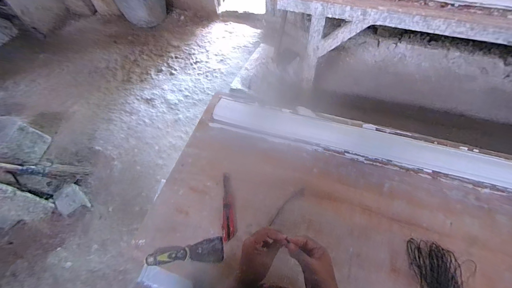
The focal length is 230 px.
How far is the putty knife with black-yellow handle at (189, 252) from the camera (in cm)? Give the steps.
Opposite edges: (146, 257), (224, 253)
Actual size ≈ 19.9 cm
Size in the image = √((224 - 146)² + (257 - 253)²) = 78 px
Depth = focal length × actual size / size in the image = 230 × 19.9 / 78 = 58.7 cm
